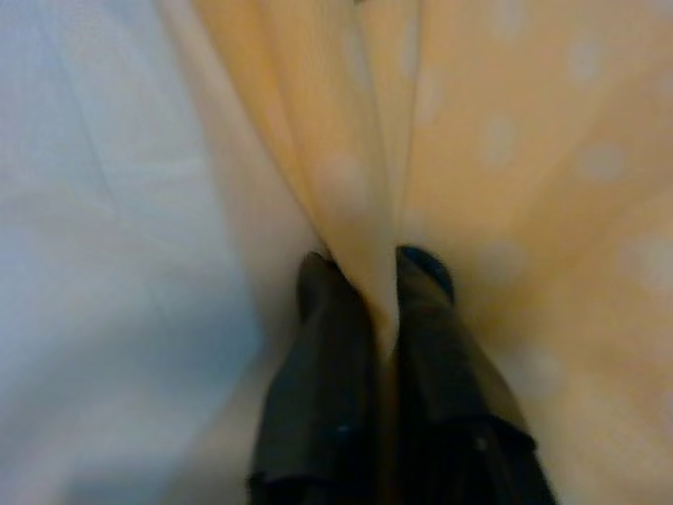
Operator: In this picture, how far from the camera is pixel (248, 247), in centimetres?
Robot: 9.1 cm
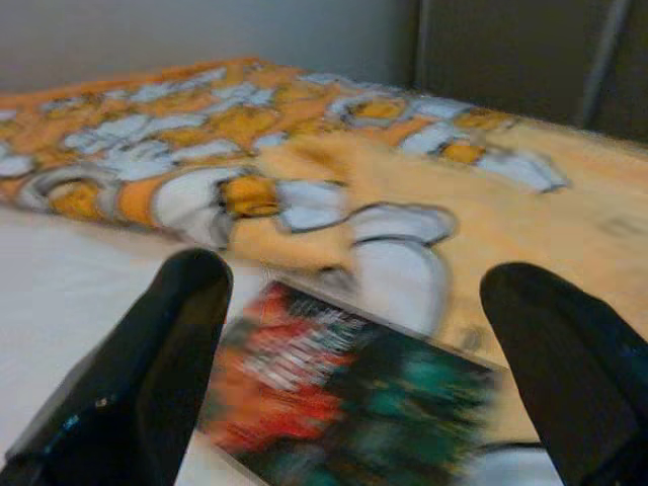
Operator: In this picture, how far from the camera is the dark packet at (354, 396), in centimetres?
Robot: 27.1 cm
